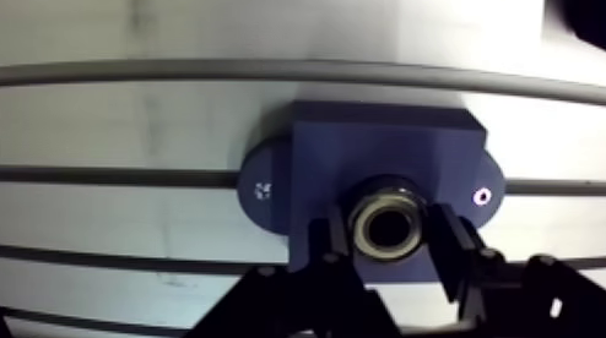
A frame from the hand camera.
[INFO] distance from camera to the spot at (169, 200): 210 millimeters
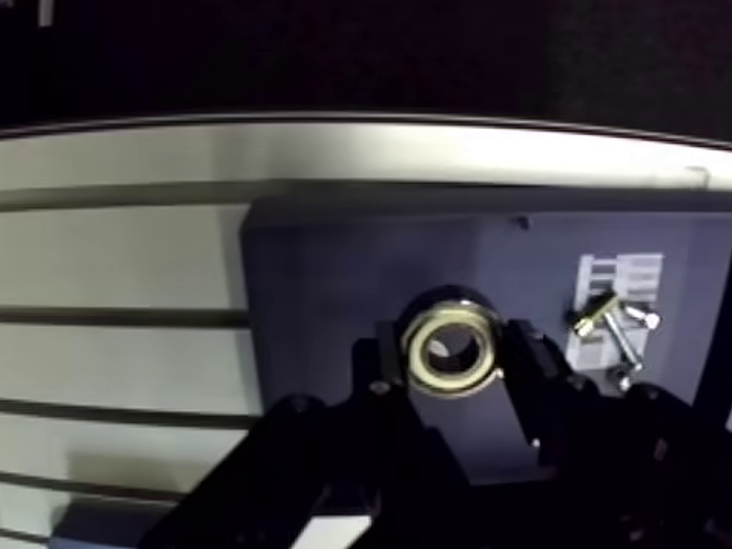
[INFO] distance from camera to the spot at (290, 387): 217 millimeters
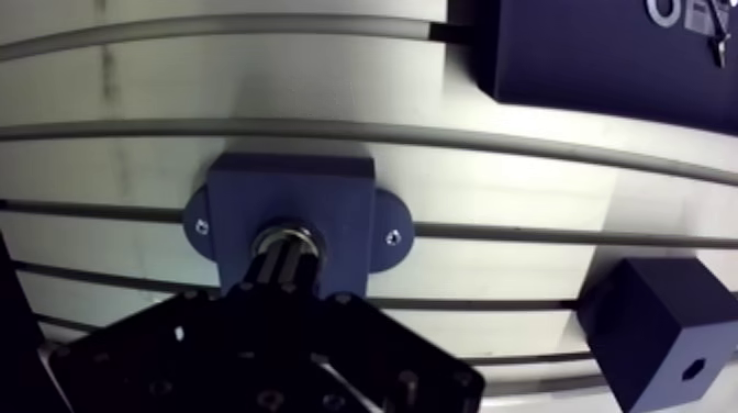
[INFO] distance from camera to the spot at (326, 119): 190 millimeters
